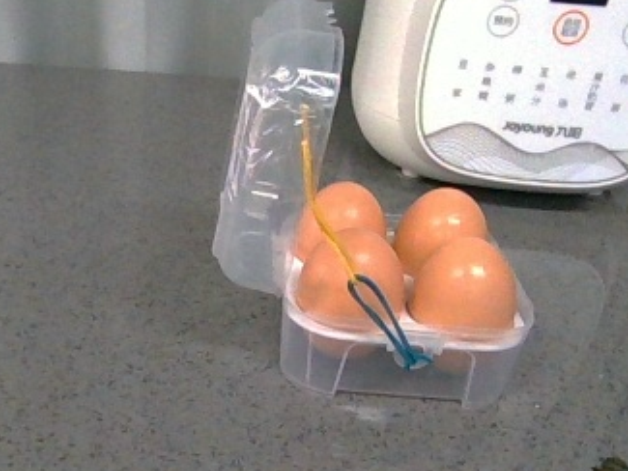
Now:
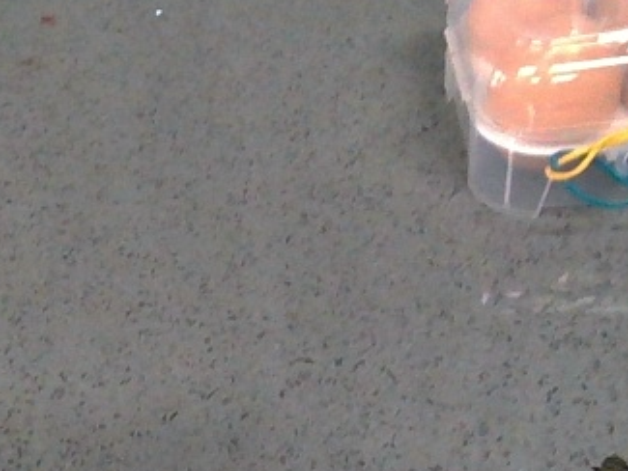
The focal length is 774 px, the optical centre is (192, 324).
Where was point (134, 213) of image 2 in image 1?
out of view
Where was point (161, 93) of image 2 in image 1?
[31, 252]
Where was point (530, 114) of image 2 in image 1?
[332, 305]
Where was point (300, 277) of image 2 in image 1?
[112, 415]
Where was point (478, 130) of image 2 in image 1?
[289, 315]
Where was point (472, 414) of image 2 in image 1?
out of view
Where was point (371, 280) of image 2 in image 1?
[176, 427]
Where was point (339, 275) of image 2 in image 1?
[148, 418]
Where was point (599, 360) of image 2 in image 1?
out of view
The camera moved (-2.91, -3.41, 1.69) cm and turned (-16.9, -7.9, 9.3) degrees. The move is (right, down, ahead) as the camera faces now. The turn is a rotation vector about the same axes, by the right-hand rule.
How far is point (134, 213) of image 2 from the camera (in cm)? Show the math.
Same point in image 1: out of view, so can't triangulate
Depth ≈ 31.3 cm
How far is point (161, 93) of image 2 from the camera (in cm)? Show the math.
Same point in image 1: (31, 252)
Lens distortion: small
With the camera's turn undone = (31, 252) rotated by (16.9, 7.9, -9.3) degrees = (104, 33)
Disparity in y = 33 - 93 = -60 px
Pixels from centre = 33 - 324 = -291 px
Depth = (focal length · move down - pixels from centre · move ahead) / disparity = (774 · (-3.41) - (-291) · 1.69) / (-60) = (-2639.34 - (-491.79)) / (-60) = -2147.55 / (-60) = 35.8 cm
